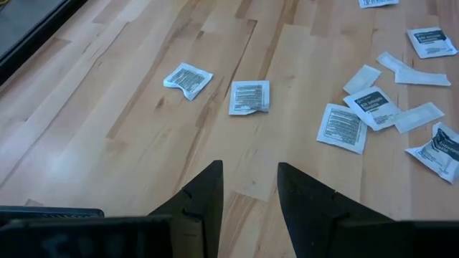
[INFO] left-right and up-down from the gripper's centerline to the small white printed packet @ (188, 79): 7.2 cm to the left / 1.2 cm up.
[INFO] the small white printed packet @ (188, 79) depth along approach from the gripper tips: 23.9 cm.
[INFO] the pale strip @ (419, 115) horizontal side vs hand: Right.
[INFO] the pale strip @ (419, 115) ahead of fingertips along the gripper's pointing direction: 16.2 cm.
